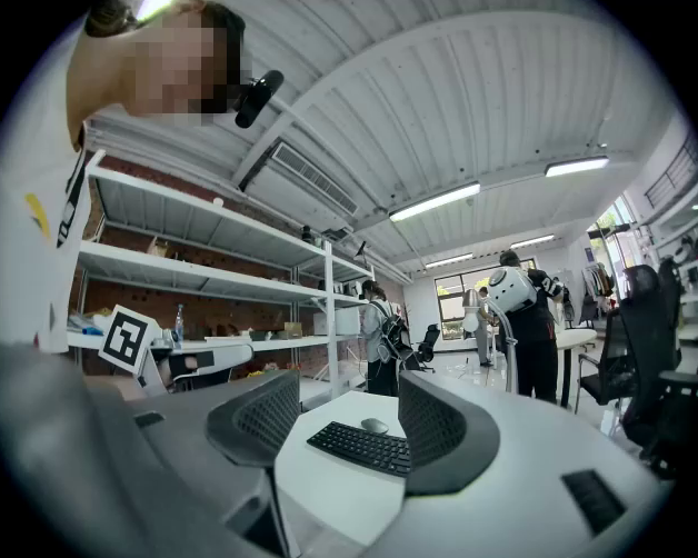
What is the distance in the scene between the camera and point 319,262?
1.941m

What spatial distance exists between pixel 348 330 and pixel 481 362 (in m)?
3.152

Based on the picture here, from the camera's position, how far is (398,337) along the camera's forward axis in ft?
4.797

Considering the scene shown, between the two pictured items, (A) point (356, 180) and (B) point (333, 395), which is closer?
(B) point (333, 395)

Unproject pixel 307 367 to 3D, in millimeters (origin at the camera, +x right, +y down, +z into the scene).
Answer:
(-519, 1100, 1906)

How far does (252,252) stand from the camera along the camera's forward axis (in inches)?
60.24

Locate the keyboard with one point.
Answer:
[366, 447]

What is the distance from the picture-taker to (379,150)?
1.595 meters

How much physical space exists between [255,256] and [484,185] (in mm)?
2921

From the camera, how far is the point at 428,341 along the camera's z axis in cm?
312.3

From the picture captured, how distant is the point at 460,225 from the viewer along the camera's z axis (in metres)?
2.947

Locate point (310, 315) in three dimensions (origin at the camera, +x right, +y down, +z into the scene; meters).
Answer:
(-0.501, 0.471, 2.127)

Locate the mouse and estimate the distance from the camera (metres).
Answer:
(374, 427), 0.416 metres

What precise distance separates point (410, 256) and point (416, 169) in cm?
246.4

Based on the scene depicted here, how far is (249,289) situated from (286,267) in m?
0.801

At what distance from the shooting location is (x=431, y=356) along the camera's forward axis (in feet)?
9.558

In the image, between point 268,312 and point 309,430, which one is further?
point 268,312

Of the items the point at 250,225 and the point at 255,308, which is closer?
the point at 250,225

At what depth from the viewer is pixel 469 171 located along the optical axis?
1751 millimetres
